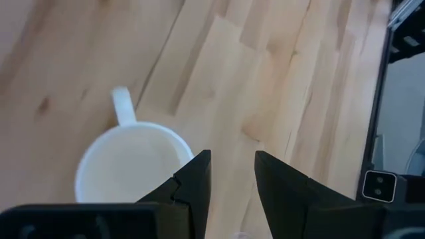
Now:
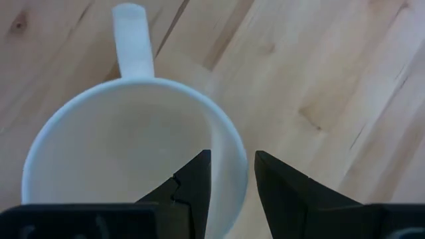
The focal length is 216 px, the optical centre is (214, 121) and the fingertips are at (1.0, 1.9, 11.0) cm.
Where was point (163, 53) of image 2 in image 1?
[141, 106]
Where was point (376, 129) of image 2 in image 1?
[300, 134]
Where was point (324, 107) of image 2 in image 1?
[259, 125]
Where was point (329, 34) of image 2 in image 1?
[249, 76]
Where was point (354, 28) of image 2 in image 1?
[265, 70]
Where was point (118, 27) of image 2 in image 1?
[116, 99]
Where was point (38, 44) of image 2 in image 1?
[55, 116]
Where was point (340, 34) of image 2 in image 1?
[257, 75]
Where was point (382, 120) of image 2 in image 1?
[303, 127]
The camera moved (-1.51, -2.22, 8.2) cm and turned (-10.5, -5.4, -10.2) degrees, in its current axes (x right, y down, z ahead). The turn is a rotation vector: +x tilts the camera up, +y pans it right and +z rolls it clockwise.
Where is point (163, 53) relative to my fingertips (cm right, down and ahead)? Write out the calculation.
Same point in image 1: (141, 106)
Lens distortion: small
Corrected for the turn = (141, 106) rotated by (10.5, 5.4, 10.2) degrees = (168, 55)
Parallax in x = 168 - 163 = 5 px, too small to triangulate
Depth ≈ 16.7 cm
Right of the camera = (x - centre x) × depth / focal length = (163 - 214) × 16.7 / 216 = -3.9 cm
Down from the camera = (y - centre y) × depth / focal length = (53 - 121) × 16.7 / 216 = -5.3 cm
Offset = (right, down, depth) - fingertips = (-3.9, -5.3, 16.7) - (1.0, 1.9, 11.0) = (-4.9, -7.2, 5.7) cm
Would the fingertips close on that exact spot? no
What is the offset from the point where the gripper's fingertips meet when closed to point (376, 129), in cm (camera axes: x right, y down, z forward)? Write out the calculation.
Same point in image 1: (300, 134)
Lens distortion: small
Corrected for the turn = (300, 134) rotated by (10.5, 5.4, 10.2) degrees = (324, 112)
Parallax in x = 324 - 376 = -52 px
Pixels from centre = 324 - 214 = 110 px
Depth = (focal length × move right - pixels from centre × move ahead) / parallax = (216 × (-1.51) - 110 × 8.2) / (-52) = (-326.16 - 902) / (-52) = -1228.16 / (-52) = 23.6 cm
Right of the camera ≈ 18.0 cm
Down from the camera ≈ 0.9 cm
Offset = (right, down, depth) - fingertips = (18.0, 0.9, 23.6) - (1.0, 1.9, 11.0) = (17.0, -1.0, 12.6) cm
Would the fingertips close on that exact spot? no
